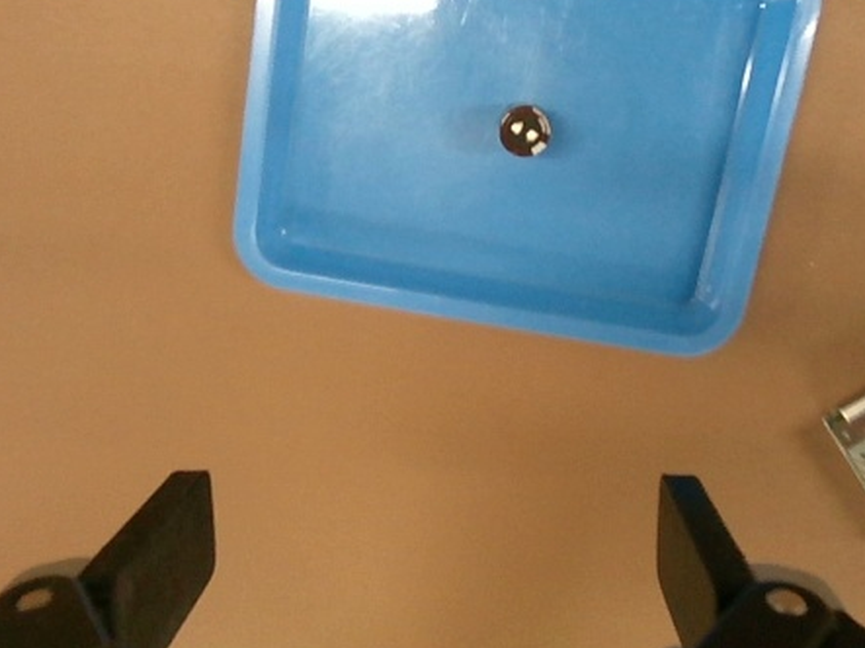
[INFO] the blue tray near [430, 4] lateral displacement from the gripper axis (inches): left: 0.9
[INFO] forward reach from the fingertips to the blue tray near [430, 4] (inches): 13.1
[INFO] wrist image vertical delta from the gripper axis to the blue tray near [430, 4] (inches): up: 6.9
